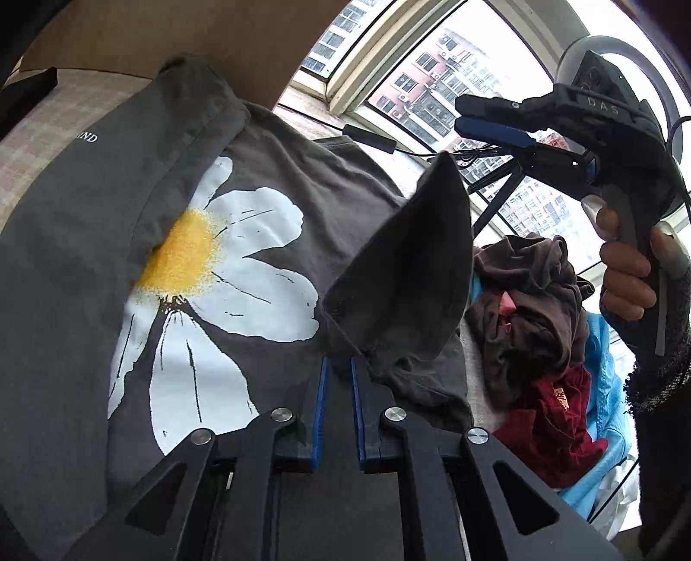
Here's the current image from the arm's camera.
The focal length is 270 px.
Distance from camera to the spot at (543, 279) minus distance to the spot at (334, 194): what is it? Reply in plain English.
The spot at (543, 279) is 0.034m farther back.
If I'm looking through this camera, how far away is the spot at (314, 255)? Reply in plain English.
The camera is 0.169m from the spot at (314, 255).
I wonder if the spot at (164, 206) is further away from the camera than the spot at (308, 414).
Yes.
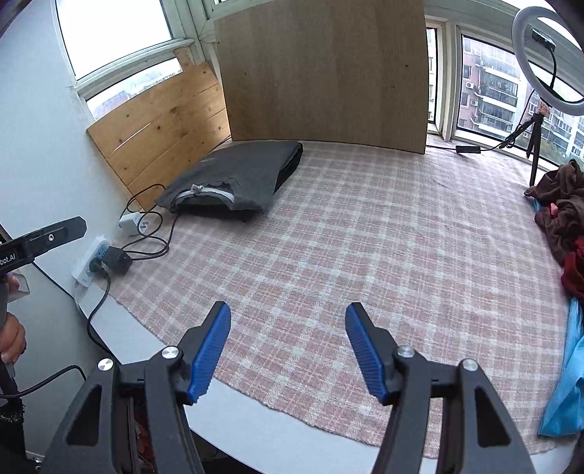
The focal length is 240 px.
Distance from camera to the spot at (373, 281) minus distance to the spot at (260, 435): what is it? Reply in plain English.
The spot at (373, 281) is 0.106m farther back.
If I'm looking through this camera, how far away is the spot at (246, 388)? Reply in plain English.
The camera is 0.234m from the spot at (246, 388).
I wonder if the spot at (232, 310) is further away from the camera than the spot at (315, 380).
Yes.
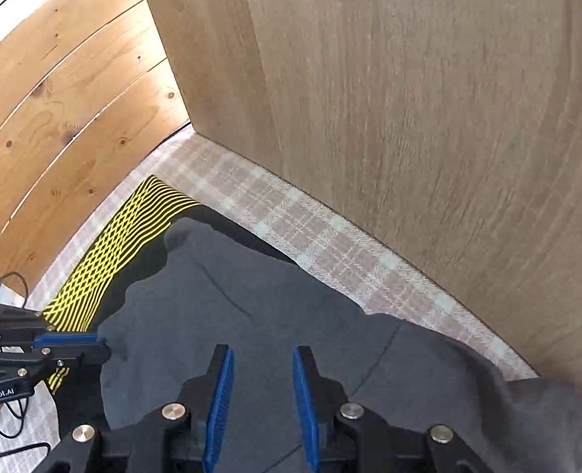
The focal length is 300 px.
If I'm looking through this camera, how far away is the spot at (119, 273)? Reply in plain English.
The camera is 0.253m from the spot at (119, 273).
I wonder if the spot at (133, 140) is further away from the camera than the spot at (159, 294).
Yes.
